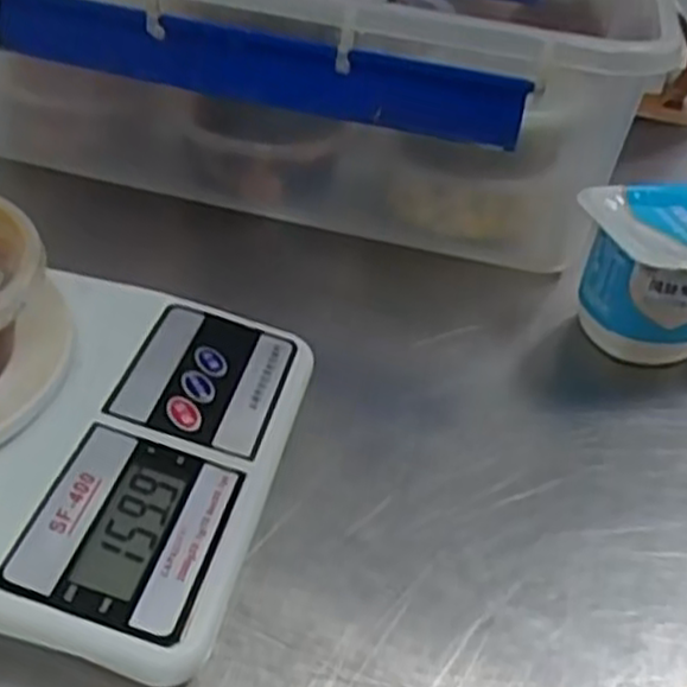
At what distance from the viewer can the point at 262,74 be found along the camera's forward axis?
38.3 centimetres

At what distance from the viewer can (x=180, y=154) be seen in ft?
1.455

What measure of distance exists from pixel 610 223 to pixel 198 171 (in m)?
0.210

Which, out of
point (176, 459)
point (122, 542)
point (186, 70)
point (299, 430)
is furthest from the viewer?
point (186, 70)

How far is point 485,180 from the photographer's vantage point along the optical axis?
41.6 centimetres

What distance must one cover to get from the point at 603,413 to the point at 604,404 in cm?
1.0

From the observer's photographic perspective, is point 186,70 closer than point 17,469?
No

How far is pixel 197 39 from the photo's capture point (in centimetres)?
38.0

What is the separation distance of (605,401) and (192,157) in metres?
0.237

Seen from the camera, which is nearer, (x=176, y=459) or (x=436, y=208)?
(x=176, y=459)

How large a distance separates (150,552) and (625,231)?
22.7 centimetres

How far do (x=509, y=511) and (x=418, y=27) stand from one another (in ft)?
0.653

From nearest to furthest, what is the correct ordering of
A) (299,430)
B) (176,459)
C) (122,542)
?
(122,542)
(176,459)
(299,430)

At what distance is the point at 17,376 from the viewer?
11.22 inches

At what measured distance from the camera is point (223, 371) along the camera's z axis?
32.3cm

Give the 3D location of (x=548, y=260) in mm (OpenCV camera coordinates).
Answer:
(103, -42, 433)

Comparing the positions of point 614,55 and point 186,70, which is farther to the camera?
point 186,70

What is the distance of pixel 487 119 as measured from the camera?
368 mm

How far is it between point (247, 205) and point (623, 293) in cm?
19.4

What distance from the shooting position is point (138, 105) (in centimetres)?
43.3

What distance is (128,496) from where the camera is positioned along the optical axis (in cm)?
27.4

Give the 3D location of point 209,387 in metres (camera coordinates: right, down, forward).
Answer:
(-0.049, 0.016, 0.314)

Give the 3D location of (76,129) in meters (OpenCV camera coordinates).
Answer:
(-0.142, -0.114, 0.450)
